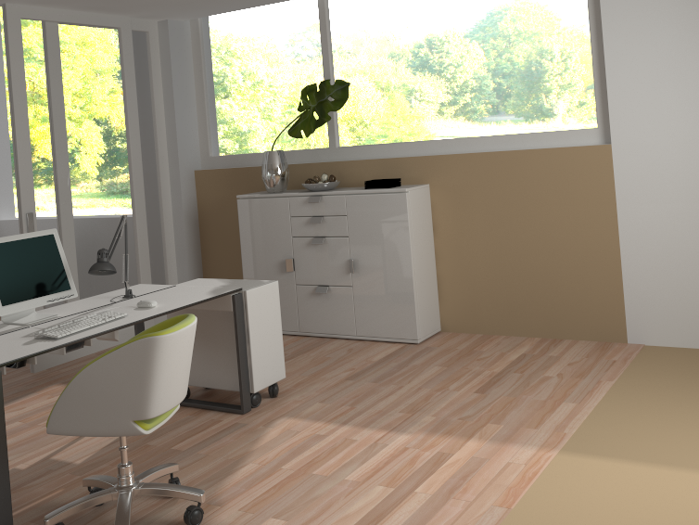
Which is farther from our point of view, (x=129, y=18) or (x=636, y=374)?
(x=129, y=18)

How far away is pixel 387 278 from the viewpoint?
589 cm

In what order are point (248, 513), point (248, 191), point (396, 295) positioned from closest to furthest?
point (248, 513), point (396, 295), point (248, 191)

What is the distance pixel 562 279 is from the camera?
5.63 meters

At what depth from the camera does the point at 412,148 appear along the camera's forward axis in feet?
20.1

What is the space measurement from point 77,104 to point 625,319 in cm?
426

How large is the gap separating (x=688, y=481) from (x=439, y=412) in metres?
1.36

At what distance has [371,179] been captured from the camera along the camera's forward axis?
6255 mm

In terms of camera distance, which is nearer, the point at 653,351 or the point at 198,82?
the point at 653,351

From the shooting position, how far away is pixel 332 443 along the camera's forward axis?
4.17 metres

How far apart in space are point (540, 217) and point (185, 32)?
3532mm

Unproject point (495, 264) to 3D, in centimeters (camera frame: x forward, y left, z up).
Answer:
(586, -103, -1)

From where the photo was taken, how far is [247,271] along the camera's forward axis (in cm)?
655

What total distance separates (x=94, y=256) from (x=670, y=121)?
4289 mm

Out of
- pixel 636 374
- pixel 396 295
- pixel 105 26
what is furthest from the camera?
pixel 105 26

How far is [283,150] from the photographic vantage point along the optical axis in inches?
252

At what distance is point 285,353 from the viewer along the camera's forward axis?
233 inches

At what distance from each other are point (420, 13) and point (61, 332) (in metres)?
3.56

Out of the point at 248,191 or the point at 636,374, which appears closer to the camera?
the point at 636,374

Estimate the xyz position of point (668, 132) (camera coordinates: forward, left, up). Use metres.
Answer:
(5.08, -2.01, 0.81)

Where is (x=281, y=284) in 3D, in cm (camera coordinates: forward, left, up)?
(640, 53, -16)

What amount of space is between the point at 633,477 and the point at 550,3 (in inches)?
128

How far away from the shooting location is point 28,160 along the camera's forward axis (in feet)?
19.0
